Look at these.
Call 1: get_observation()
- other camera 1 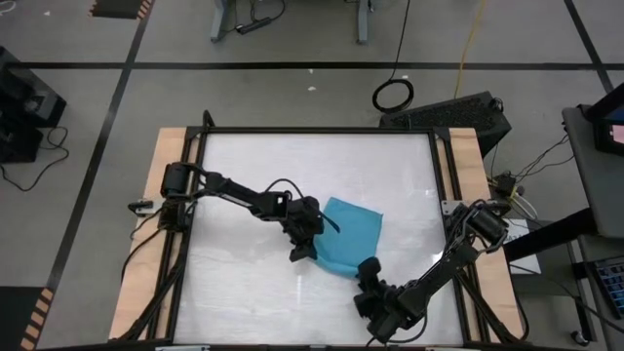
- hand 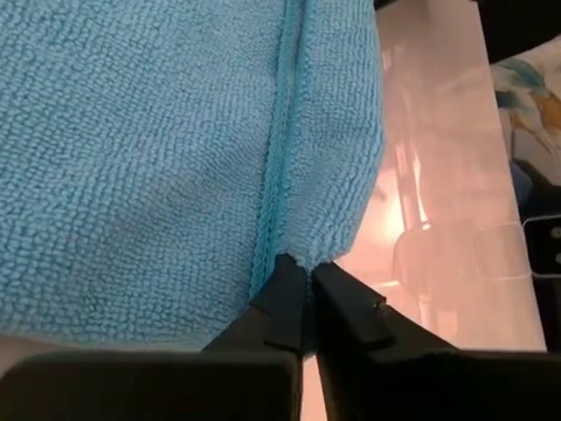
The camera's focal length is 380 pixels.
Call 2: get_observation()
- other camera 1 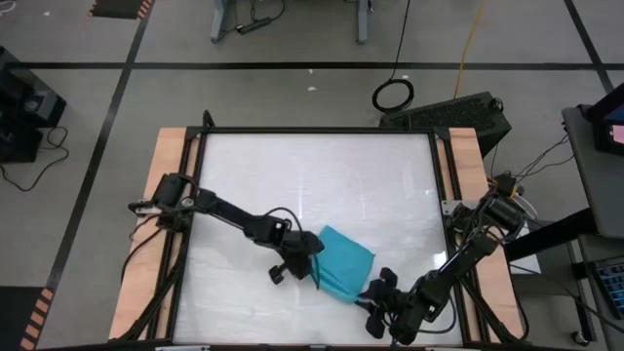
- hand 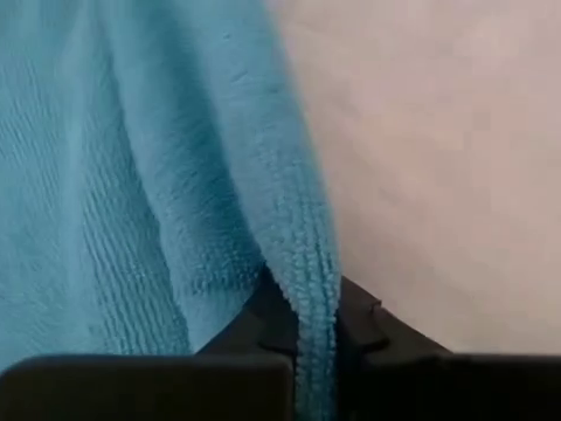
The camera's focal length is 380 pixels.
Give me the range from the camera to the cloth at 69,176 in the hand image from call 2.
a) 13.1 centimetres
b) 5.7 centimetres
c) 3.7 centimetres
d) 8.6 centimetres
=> a)
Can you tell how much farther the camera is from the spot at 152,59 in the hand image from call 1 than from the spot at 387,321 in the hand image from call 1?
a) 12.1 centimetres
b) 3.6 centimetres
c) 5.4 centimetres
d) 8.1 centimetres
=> c)
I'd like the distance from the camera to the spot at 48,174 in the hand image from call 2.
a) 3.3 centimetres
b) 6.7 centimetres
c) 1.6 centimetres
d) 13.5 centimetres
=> d)
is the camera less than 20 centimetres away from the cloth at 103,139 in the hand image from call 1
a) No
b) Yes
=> b)
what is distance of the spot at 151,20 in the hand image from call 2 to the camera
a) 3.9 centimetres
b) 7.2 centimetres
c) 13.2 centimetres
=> c)
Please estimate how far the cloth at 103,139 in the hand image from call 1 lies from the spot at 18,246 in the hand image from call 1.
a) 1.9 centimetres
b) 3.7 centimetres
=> b)
